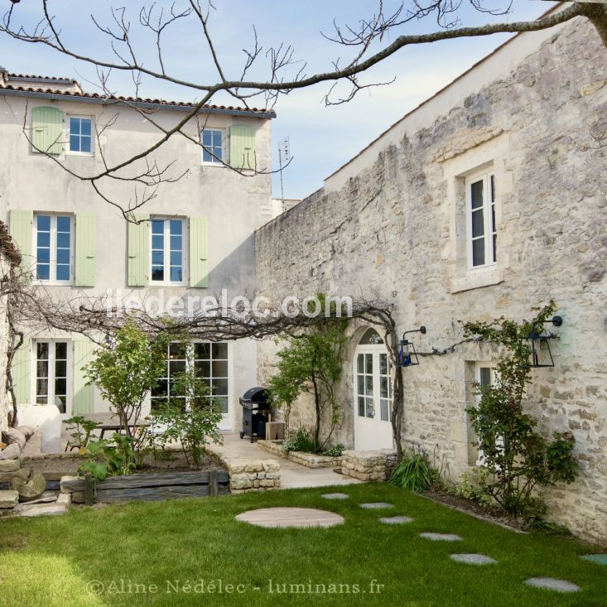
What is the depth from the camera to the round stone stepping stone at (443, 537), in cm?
564.1
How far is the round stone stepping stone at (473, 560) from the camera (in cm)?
502.3
